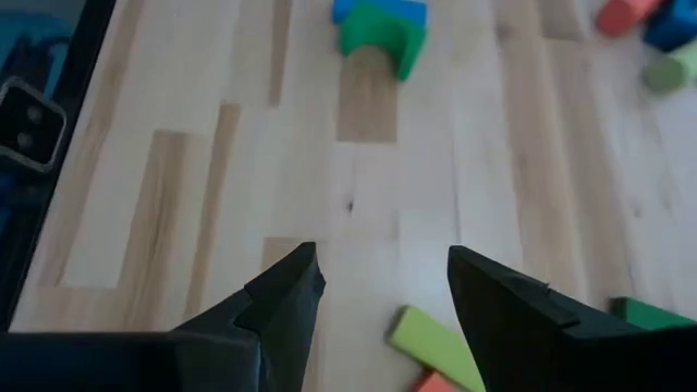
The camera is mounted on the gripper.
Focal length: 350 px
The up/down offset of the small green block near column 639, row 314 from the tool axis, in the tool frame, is 91 mm down.
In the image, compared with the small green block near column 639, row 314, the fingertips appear higher.
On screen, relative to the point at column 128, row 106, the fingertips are lower.
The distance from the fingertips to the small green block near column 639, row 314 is 211 mm.
